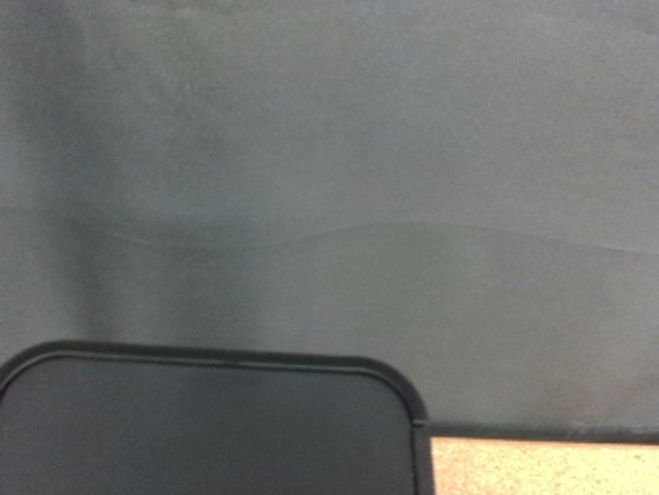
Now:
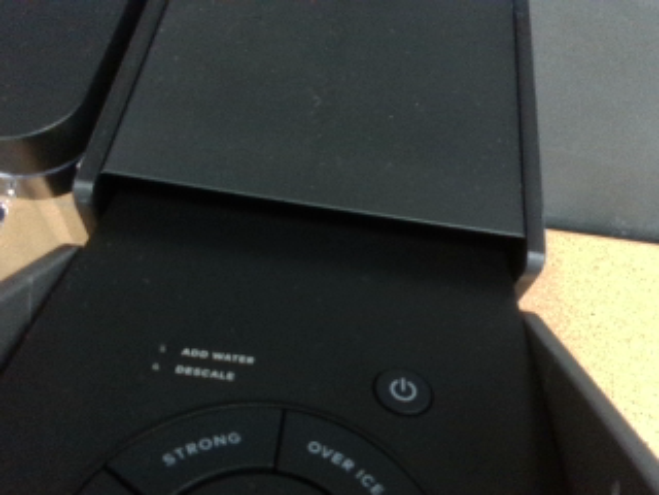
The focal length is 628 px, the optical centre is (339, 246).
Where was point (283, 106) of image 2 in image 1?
out of view
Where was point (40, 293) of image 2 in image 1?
out of view
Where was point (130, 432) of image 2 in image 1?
out of view
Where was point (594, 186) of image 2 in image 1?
[544, 394]
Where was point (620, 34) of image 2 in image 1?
[551, 267]
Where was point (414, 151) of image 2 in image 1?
out of view
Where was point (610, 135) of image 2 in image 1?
[554, 351]
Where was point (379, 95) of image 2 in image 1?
out of view
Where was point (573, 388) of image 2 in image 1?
out of view
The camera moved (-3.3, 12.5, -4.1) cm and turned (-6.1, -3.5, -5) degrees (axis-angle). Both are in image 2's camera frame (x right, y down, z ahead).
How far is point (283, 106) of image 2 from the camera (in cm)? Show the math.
In image 1: out of view, so can't triangulate
Depth by eye: about 17.9 cm
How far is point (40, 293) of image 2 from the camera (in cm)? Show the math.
In image 1: out of view, so can't triangulate
Depth by eye: about 14.2 cm
